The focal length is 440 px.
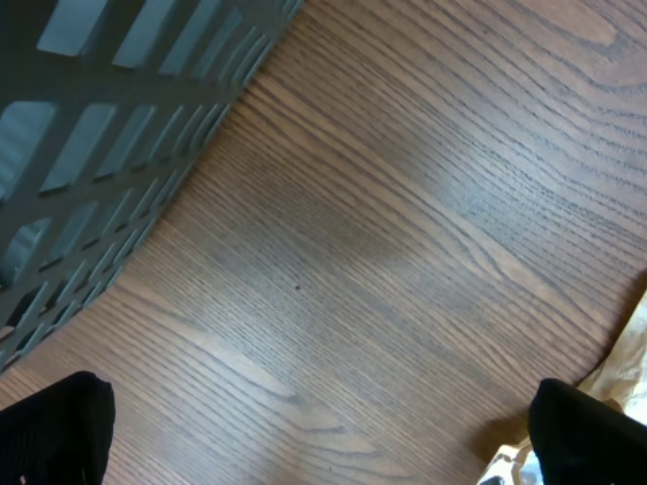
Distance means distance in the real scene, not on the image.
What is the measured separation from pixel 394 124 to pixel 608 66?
0.116 m

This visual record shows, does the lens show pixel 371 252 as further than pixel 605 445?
Yes

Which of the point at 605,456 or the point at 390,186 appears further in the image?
the point at 390,186

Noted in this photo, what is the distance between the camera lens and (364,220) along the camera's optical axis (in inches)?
10.60

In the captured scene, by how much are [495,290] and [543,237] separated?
0.137 feet

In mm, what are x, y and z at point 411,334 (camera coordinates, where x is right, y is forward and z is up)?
(57, 283, -60)

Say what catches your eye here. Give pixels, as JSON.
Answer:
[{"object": "grey mesh basket", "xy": [33, 148]}]

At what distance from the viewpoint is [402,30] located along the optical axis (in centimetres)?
24.2

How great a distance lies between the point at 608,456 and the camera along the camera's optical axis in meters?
0.072

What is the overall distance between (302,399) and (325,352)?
0.041 metres

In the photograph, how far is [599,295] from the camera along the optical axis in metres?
0.262

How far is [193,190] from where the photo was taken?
27.9 centimetres

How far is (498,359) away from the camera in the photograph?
0.279 metres

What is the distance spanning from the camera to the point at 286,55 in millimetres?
253

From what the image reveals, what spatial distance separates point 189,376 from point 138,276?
0.080 meters

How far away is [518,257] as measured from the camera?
0.263 metres

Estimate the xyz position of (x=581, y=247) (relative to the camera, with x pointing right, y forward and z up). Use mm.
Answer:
(151, 256, -3)
